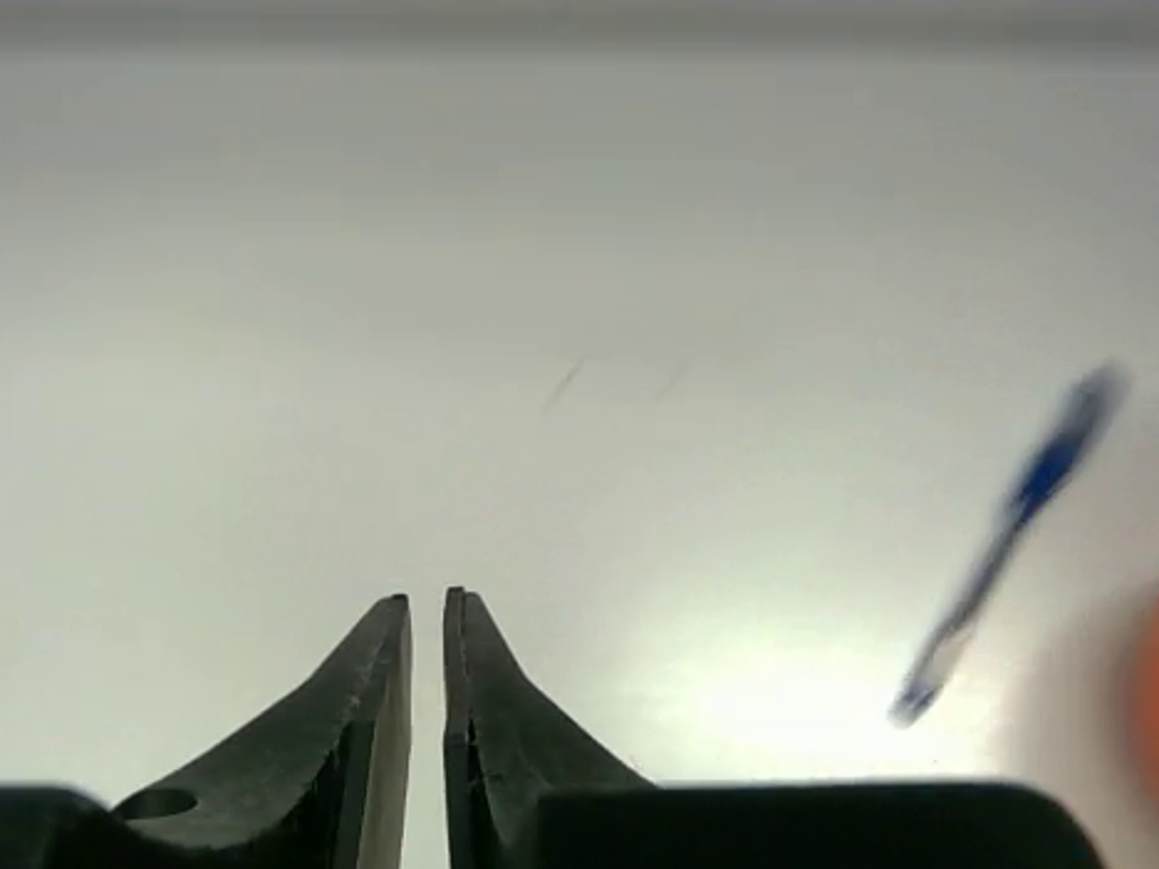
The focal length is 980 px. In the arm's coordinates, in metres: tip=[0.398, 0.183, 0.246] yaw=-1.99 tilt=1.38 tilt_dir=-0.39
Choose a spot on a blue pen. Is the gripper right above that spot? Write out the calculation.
Blue pen: at (1093, 397)
Going straight down, the gripper lands at: (549, 844)
Error right in the picture ≈ 0.217 m
Error up in the picture ≈ 0.154 m
Picture right, in the arm's axes = (cos(yaw), sin(yaw)) = (cos(-1.99), sin(-1.99)) = (-0.407, -0.913)
Picture up, in the arm's axes = (-sin(yaw), cos(yaw)) = (0.913, -0.407)
Move = error right · picture right + error up · picture up = 0.217 · (-0.407, -0.913) + 0.154 · (0.913, -0.407) = (0.052, -0.261) m
New position = tip + move = (0.398, 0.183) + (0.052, -0.261) = (0.450, -0.078) m
Distance to move = √(0.052² + (-0.261)²) = 0.266 m
Lined up (within 0.02 m)? 0.266 ≥ 0.02, so no
